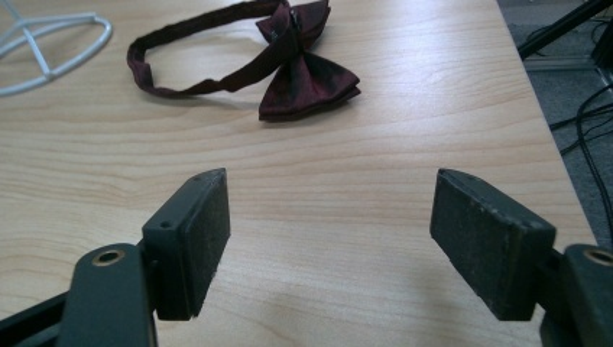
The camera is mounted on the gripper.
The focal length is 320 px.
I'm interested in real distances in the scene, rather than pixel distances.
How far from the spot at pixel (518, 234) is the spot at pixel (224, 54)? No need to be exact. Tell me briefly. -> approx 241 mm
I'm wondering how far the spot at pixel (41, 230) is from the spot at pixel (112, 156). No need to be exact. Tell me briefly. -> Just about 54 mm.
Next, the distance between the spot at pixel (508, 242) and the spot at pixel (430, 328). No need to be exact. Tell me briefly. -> About 55 mm.
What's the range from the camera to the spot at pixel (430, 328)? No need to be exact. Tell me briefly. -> 106 mm, roughly.
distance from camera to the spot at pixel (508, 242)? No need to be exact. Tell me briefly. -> The camera is 67 mm from the spot at pixel (508, 242).
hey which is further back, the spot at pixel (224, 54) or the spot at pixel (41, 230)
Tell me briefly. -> It's the spot at pixel (224, 54).
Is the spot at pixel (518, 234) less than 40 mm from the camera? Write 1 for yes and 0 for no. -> 0
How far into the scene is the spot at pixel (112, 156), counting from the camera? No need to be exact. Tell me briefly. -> Its depth is about 194 mm.
